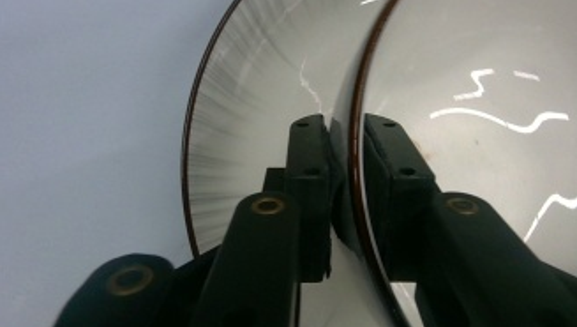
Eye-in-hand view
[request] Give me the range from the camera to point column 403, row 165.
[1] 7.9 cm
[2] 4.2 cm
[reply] [1]
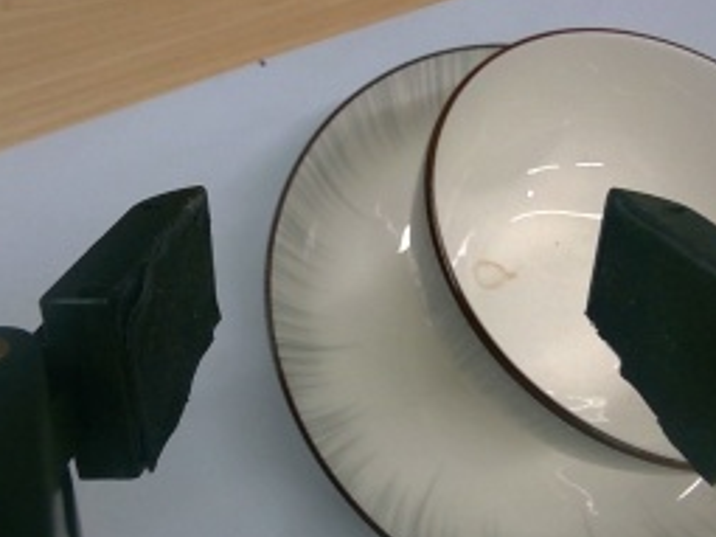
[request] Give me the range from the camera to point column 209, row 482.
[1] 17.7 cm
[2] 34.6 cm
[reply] [1]
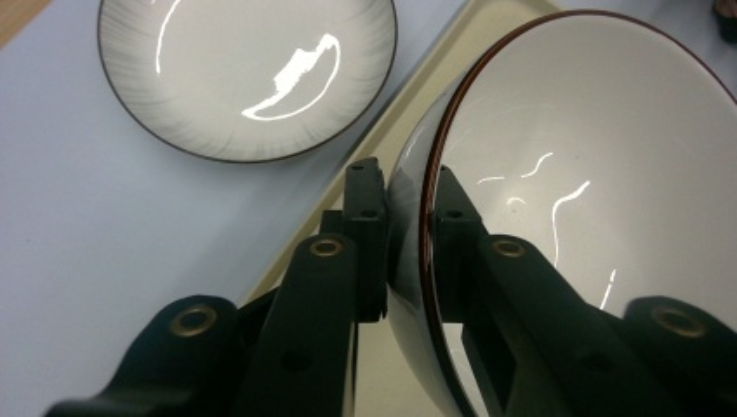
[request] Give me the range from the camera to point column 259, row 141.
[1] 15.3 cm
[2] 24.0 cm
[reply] [2]
